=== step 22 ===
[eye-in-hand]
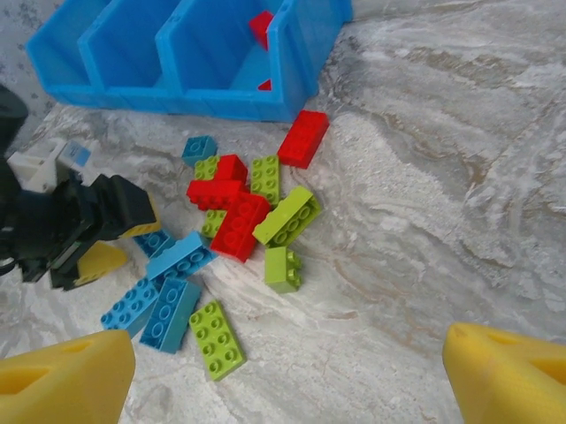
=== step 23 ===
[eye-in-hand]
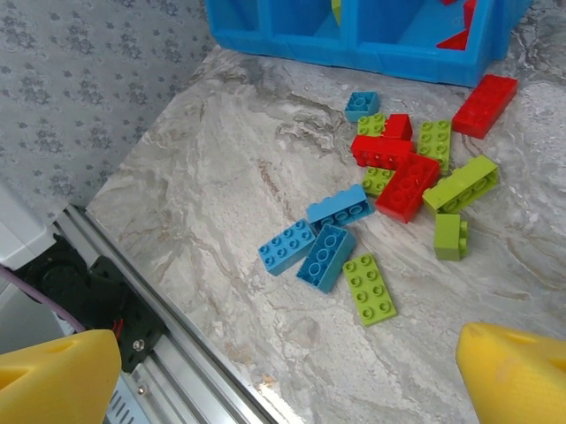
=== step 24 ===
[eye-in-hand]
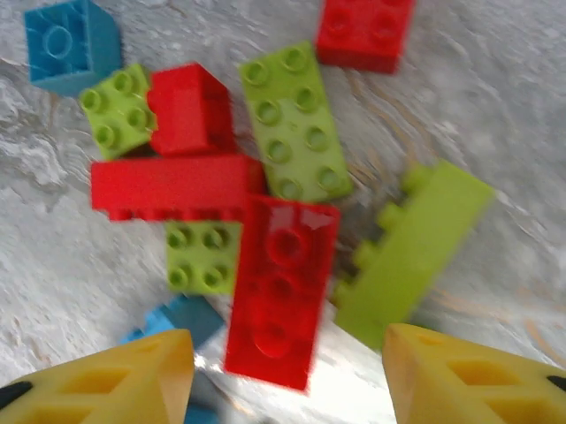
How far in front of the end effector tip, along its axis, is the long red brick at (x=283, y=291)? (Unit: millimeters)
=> 28 mm.
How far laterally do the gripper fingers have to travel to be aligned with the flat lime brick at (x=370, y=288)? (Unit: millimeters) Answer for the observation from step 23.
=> Right 79 mm.
